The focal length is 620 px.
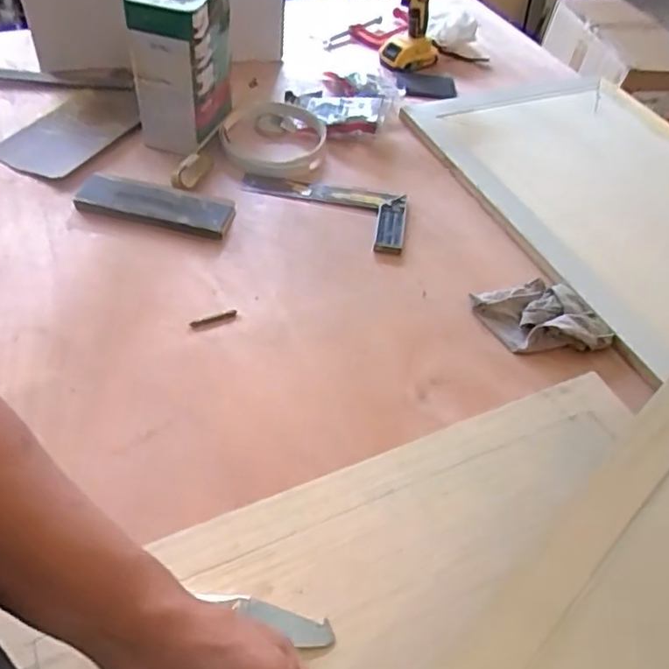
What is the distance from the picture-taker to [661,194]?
104.9 cm

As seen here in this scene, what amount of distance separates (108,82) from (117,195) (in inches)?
12.51

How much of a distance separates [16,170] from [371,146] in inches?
22.15

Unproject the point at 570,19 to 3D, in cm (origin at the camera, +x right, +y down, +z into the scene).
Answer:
(66.6, -88.9, 175.3)

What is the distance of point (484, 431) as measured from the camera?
674 millimetres

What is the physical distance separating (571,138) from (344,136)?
408mm

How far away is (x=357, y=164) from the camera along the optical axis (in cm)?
102.2

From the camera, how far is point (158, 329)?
0.748 metres

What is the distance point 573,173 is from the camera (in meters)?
1.086

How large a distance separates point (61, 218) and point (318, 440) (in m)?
0.495

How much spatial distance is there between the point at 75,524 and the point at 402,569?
0.316m

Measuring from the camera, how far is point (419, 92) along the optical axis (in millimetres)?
1168

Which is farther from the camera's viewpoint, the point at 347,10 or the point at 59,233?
the point at 347,10

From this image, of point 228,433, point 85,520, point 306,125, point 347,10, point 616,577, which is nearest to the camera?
point 85,520

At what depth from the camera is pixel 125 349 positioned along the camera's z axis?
0.729 m

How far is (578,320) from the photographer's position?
2.600 ft

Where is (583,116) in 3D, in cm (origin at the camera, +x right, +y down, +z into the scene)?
(45.8, -40.2, 114.5)

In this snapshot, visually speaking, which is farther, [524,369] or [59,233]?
[59,233]

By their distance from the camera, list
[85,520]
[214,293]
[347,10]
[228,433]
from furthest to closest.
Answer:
1. [347,10]
2. [214,293]
3. [228,433]
4. [85,520]

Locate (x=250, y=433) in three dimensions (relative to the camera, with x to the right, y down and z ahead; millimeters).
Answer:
(-94, 111, 694)

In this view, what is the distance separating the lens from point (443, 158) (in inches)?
40.90

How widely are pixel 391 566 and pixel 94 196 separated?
66.0cm

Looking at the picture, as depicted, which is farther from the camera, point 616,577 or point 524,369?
point 524,369
